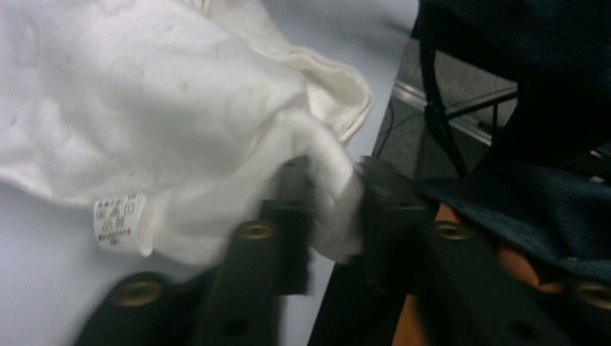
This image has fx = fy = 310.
**Is the surface at 97,289 more in the foreground than the surface at 529,51? (Y/N)**
Y.

**Is the surface at 461,195 more in the foreground than the surface at 30,271? (Y/N)**
N.

**Is the surface at 152,250 more in the foreground than the surface at 503,167? (Y/N)**
Y.

**So is the surface at 103,257 further from the camera than 20 cm, would you say? (Y/N)**
N.

